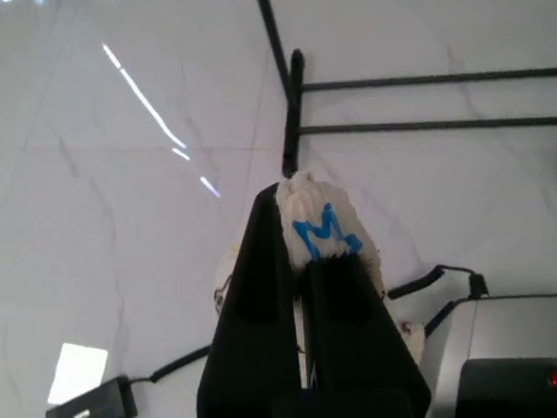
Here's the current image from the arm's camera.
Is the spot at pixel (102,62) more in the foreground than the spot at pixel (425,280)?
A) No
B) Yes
A
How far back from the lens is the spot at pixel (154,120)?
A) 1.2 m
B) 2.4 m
A
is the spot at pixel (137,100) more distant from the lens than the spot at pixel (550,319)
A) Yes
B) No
A
